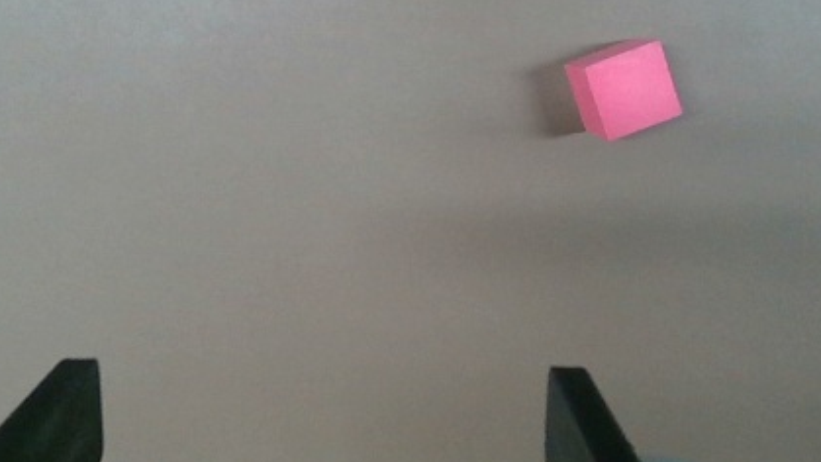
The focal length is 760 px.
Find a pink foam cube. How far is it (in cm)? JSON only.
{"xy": [622, 83], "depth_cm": 56.4}
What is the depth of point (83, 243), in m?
0.643
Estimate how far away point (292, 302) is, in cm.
64.7
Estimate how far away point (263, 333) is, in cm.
65.1
